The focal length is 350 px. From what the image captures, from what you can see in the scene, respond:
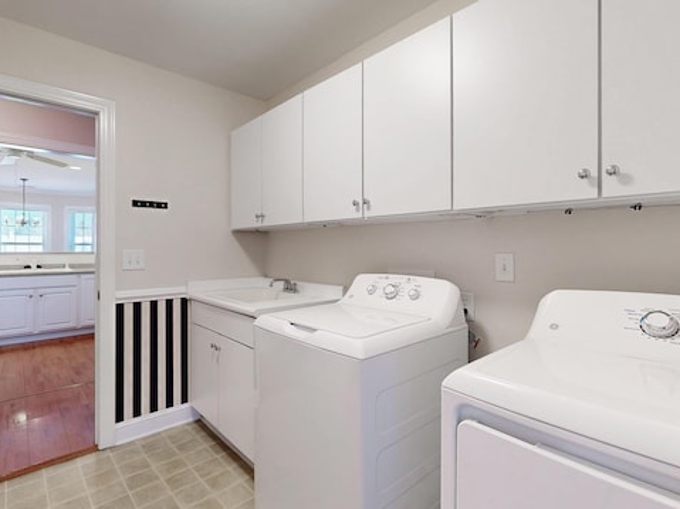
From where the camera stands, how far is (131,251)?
2097 millimetres

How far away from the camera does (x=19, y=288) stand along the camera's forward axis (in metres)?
3.97

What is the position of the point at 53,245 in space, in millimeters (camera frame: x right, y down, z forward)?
(-5351, -157, 6074)

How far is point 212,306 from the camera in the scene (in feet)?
6.74

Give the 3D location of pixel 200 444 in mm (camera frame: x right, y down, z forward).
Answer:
(-856, 1157, 2071)

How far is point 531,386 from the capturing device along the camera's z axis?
0.76 metres

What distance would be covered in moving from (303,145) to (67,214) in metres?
6.69

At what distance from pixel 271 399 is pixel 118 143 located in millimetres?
1788

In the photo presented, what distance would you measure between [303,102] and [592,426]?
182 cm

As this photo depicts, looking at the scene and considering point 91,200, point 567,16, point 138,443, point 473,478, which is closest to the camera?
point 473,478

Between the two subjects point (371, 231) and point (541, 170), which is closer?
point (541, 170)

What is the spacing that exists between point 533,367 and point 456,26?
1.18 m

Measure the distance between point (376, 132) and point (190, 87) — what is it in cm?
158

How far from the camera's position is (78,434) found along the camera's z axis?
211 cm

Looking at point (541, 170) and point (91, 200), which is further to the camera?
point (91, 200)

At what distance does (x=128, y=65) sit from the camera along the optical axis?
209 centimetres

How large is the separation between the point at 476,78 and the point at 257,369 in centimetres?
137

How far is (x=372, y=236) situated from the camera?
204 cm

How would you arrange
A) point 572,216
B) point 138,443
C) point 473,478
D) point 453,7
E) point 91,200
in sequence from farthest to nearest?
point 91,200
point 138,443
point 453,7
point 572,216
point 473,478

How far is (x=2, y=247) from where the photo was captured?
5.56 meters

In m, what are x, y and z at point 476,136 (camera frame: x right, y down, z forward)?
(0.46, -0.41, 1.27)

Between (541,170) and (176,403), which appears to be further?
(176,403)

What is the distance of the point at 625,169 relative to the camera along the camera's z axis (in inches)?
39.9
